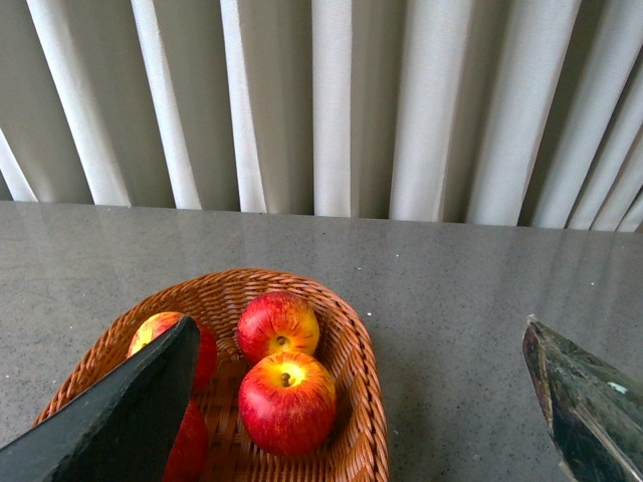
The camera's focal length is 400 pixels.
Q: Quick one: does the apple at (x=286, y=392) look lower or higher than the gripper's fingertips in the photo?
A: lower
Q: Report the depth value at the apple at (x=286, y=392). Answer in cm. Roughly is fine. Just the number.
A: 27
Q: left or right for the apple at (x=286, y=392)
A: left
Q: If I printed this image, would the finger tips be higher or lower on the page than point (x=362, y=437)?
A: higher
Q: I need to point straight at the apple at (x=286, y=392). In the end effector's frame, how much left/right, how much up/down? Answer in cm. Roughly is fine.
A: 3 left, 15 down
